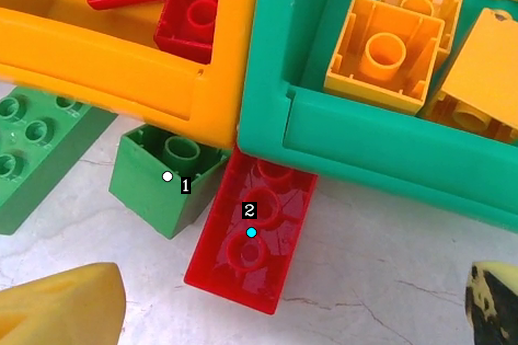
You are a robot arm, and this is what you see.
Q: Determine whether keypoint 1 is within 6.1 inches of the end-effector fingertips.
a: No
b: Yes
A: b
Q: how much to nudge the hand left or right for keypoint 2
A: left by 0.5 inches
